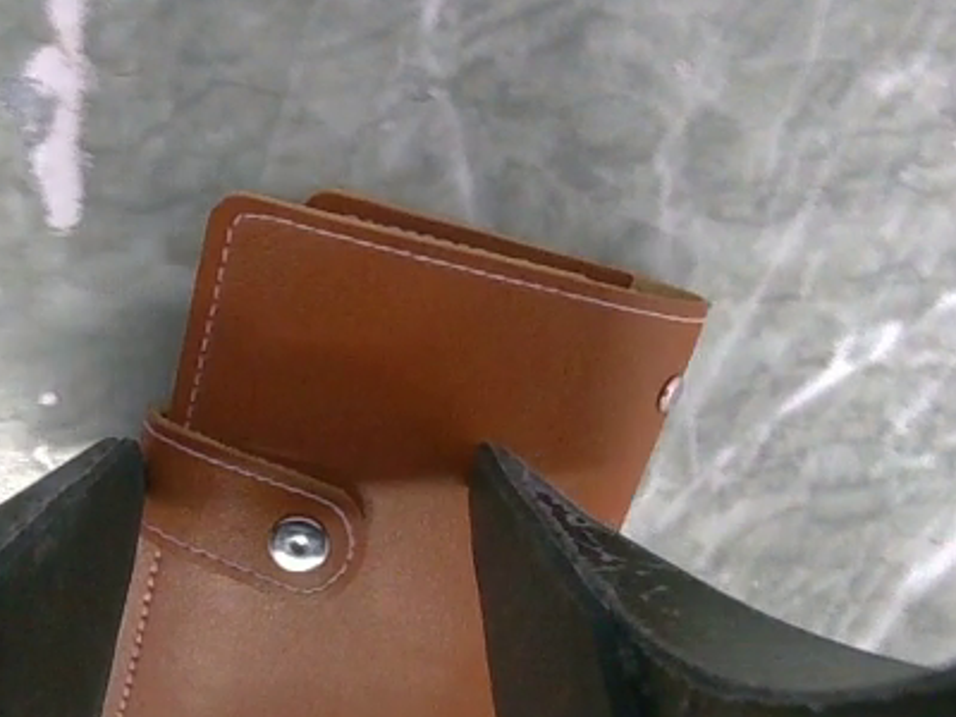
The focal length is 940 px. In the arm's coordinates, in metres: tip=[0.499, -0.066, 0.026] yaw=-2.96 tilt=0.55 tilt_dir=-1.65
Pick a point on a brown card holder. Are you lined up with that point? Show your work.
Brown card holder: at (369, 340)
Where the gripper would land: (349, 465)
Offset right in the image ≈ 0.002 m
Offset up in the image ≈ 0.022 m
Image right, in the arm's axes = (cos(yaw), sin(yaw)) = (cos(-2.96), sin(-2.96)) = (-0.984, -0.181)
Image up, in the arm's axes = (-sin(yaw), cos(yaw)) = (0.181, -0.984)
Move = offset right · image right + offset up · image up = 0.002 · (-0.984, -0.181) + 0.022 · (0.181, -0.984) = (0.002, -0.022) m
New position = tip + move = (0.499, -0.066) + (0.002, -0.022) = (0.501, -0.088) m
Length of the move = √(0.002² + (-0.022)²) = 0.022 m
Lined up (within 0.02 m)? 0.022 ≥ 0.02, so no
